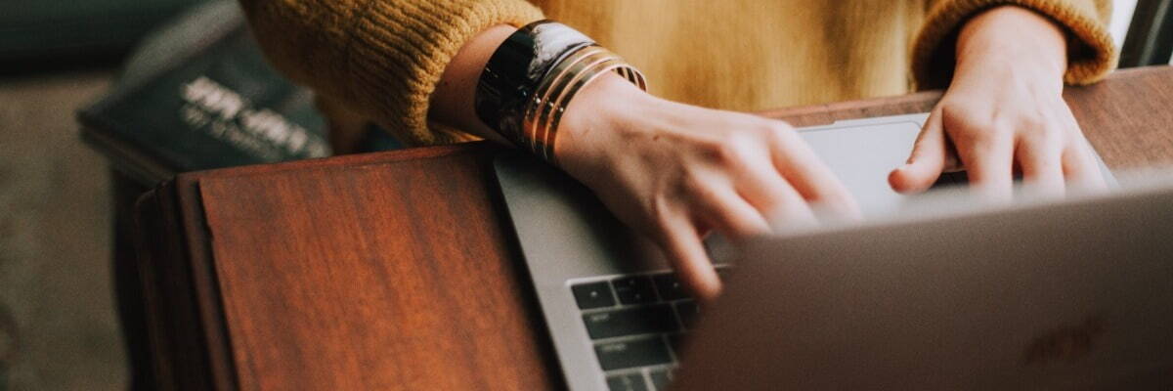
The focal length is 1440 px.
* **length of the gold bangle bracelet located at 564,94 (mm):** 54
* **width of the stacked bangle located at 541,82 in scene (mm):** 58
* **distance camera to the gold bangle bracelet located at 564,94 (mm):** 602
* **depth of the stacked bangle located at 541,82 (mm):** 602
